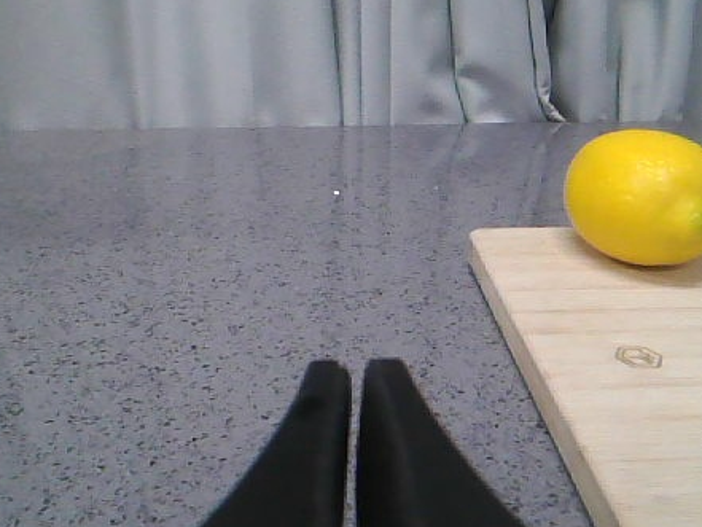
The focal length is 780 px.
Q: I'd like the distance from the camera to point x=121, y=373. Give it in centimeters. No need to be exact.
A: Depth: 33 centimeters.
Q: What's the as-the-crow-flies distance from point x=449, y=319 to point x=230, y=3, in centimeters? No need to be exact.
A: The distance is about 43 centimeters.
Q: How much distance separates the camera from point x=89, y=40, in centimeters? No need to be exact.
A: Point x=89, y=40 sits about 68 centimeters away.
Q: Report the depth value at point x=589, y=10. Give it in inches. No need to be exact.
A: Approximately 27 inches.
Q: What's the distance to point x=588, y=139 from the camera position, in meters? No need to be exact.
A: It's about 0.68 meters away.
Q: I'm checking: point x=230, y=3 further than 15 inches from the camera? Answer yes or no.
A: Yes
